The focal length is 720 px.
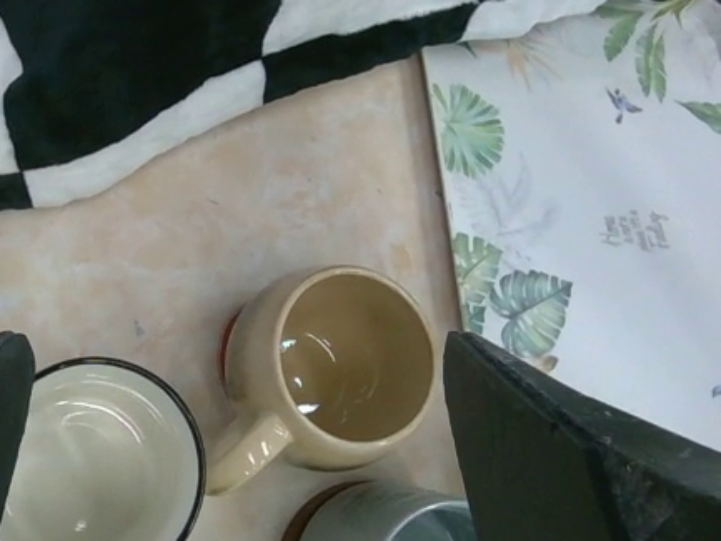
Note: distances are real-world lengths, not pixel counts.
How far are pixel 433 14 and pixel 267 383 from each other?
25.3 cm

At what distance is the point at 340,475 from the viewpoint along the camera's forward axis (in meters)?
0.415

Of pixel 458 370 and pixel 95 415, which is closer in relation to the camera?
pixel 458 370

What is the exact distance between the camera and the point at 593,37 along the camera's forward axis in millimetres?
600

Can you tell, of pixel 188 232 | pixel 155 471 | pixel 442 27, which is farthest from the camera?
pixel 442 27

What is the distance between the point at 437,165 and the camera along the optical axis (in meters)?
0.504

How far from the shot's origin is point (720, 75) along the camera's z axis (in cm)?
64.7

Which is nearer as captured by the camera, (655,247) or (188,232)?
(188,232)

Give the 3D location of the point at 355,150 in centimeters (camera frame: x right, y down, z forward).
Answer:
(-0.5, -7.9, 48.2)

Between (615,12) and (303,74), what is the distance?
0.326 meters

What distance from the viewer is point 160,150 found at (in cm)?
39.2

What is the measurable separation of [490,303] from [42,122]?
299 mm

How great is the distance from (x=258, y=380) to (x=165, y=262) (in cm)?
11.6

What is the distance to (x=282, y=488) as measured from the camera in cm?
39.9

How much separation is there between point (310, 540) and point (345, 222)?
193 millimetres

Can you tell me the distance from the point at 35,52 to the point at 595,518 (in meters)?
0.292

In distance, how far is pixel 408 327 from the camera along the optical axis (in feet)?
1.197

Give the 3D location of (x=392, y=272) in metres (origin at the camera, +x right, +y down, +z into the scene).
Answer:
(0.018, 0.001, 0.468)

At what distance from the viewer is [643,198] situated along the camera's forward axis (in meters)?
0.566

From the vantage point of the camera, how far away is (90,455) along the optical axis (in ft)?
0.961

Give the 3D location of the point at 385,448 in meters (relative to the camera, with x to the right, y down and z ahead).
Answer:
(0.010, 0.081, 0.334)

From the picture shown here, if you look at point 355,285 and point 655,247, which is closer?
point 355,285

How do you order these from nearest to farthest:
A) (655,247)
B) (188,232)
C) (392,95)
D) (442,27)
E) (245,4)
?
(245,4), (188,232), (442,27), (392,95), (655,247)
